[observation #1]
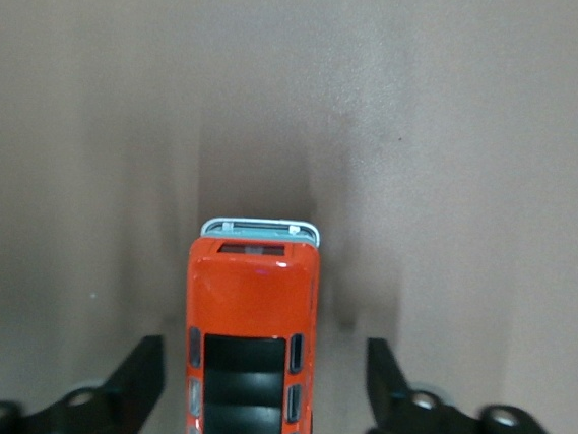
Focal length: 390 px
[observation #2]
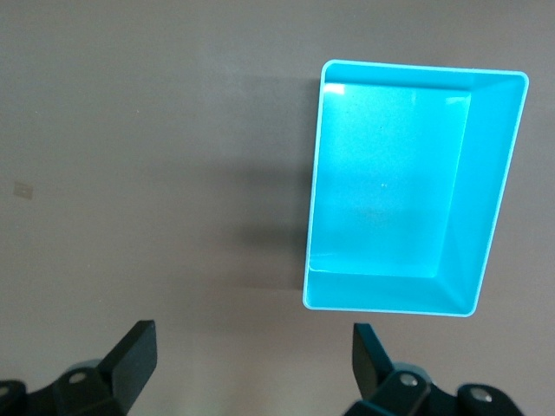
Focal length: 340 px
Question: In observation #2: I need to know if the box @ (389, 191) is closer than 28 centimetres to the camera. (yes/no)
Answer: no

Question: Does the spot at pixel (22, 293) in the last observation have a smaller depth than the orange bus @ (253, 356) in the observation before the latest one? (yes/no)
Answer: no

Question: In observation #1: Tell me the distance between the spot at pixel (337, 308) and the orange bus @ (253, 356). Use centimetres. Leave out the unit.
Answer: 6.3

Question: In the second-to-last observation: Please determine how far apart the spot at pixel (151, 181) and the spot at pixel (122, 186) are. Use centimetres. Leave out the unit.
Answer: 1.3

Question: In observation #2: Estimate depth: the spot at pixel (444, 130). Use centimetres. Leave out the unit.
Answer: 49.1

